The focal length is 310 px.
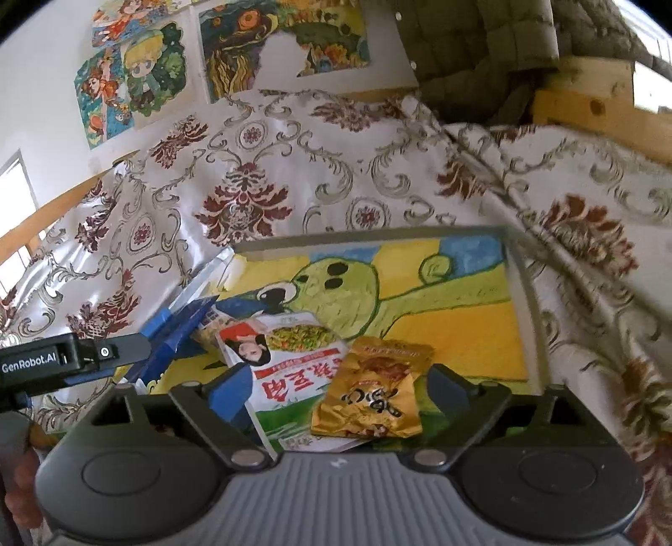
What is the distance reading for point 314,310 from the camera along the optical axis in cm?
30.7

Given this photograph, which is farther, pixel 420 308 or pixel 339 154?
pixel 339 154

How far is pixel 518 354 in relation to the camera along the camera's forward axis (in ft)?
0.65

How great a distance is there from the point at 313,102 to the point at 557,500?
718mm

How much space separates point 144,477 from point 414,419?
0.503 ft

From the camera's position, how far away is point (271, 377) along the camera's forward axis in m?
0.20

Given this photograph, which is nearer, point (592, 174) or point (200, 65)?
point (592, 174)

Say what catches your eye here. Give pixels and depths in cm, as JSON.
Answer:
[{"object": "gold packet", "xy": [371, 388], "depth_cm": 18.6}, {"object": "painted tray", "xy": [523, 303], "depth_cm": 22.2}]

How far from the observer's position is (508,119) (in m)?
0.47

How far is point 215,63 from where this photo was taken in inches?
29.29

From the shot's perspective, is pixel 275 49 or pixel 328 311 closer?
pixel 328 311

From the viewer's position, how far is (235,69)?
0.77 metres

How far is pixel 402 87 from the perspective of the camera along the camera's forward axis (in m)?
0.84

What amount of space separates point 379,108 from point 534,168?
0.50 metres

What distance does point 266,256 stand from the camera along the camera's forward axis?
397 mm

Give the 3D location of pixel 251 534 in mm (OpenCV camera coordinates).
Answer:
(-14, 38, 36)

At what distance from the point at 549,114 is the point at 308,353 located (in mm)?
542

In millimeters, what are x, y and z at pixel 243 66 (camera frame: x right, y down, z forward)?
(-305, -717, 765)
